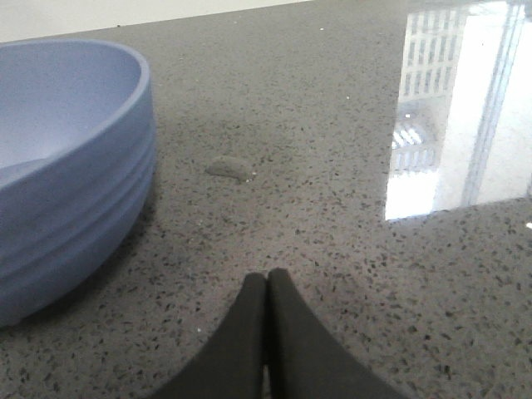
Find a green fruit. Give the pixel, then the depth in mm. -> No green fruit visible.
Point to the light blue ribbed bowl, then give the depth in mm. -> x=57, y=166, 106 mm
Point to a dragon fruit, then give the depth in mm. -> No dragon fruit in this image.
